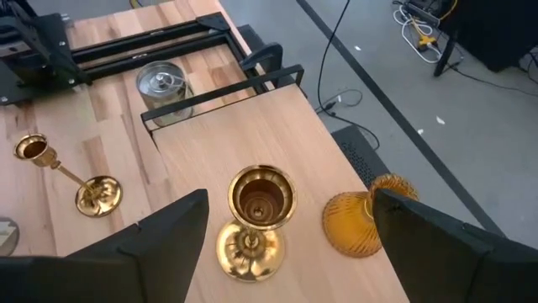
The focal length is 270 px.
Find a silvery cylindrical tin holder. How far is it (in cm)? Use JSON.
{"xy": [163, 87], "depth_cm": 43.1}
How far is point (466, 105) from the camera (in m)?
1.702
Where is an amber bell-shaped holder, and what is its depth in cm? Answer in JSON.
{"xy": [350, 230], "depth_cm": 26.0}
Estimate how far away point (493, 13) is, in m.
1.687
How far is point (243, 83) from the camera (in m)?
0.324
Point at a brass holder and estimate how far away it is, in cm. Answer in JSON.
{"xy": [99, 193], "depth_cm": 41.5}
